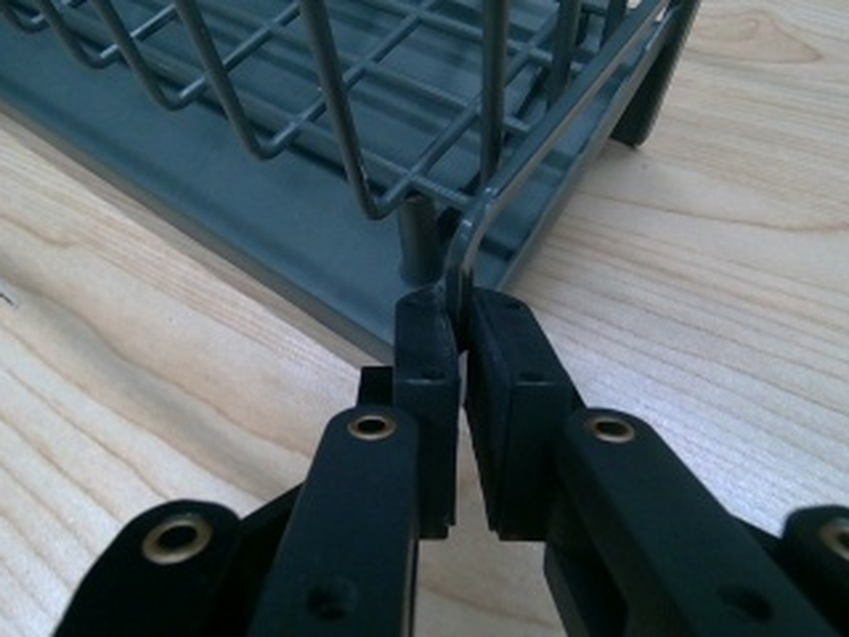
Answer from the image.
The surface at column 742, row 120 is 0.0 centimeters above the table.
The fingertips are 2.0 centimeters off the table.
